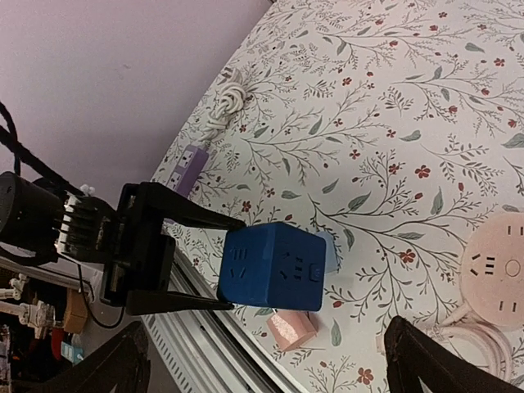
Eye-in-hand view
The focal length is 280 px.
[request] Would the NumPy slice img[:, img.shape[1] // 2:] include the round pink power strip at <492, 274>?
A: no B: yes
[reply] B
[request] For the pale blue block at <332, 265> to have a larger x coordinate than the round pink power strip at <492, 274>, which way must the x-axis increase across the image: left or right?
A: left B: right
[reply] A
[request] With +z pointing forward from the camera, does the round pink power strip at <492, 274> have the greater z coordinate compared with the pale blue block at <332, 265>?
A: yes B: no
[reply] B
